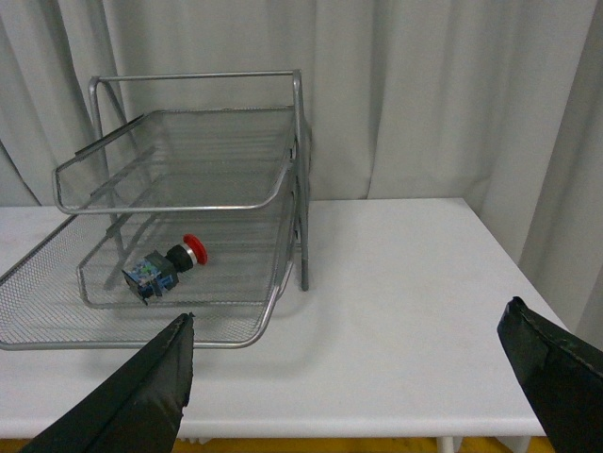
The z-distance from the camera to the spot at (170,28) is 567 millimeters.
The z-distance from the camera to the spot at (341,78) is 602 millimeters.
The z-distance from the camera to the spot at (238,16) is 555 millimeters.
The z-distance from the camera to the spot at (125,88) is 608 millimeters.
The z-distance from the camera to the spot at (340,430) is 348 millimeters.
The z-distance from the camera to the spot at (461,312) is 472 millimeters.
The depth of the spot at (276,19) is 558 millimeters.
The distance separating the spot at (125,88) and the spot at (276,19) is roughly 268 millimeters.
